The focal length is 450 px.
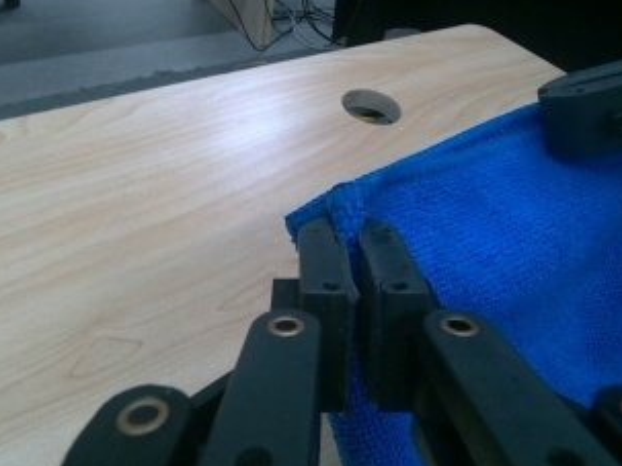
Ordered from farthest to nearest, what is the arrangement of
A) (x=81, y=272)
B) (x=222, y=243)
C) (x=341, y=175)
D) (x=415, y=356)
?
(x=341, y=175), (x=222, y=243), (x=81, y=272), (x=415, y=356)

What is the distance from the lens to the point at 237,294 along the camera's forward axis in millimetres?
224

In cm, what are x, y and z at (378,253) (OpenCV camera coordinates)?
(1.3, 0.4, 8.9)

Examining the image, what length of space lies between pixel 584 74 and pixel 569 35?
0.99 metres

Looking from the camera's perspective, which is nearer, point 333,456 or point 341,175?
point 333,456

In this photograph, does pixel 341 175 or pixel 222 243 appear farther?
pixel 341 175

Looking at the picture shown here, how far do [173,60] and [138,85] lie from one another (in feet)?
0.60

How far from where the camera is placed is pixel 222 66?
144.8cm

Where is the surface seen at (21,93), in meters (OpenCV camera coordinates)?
(-0.793, -0.383, 1.187)

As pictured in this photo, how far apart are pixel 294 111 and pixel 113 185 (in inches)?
5.73

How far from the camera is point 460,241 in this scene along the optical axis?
0.12 meters

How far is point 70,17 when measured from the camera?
1485 millimetres

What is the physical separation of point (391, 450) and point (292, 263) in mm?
151

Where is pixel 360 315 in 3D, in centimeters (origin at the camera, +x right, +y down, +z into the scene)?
(1.0, 1.6, 9.0)

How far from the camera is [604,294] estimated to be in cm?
16.2

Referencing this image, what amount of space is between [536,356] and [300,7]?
6.197 feet

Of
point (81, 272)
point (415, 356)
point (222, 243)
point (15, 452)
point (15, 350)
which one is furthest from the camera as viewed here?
point (222, 243)

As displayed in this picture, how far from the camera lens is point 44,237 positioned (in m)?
0.23

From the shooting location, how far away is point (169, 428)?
2.11 inches

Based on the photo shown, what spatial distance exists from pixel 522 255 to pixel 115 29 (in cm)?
168.7

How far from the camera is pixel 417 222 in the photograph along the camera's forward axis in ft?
0.39

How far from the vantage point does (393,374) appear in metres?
0.08

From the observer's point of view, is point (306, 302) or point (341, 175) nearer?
point (306, 302)
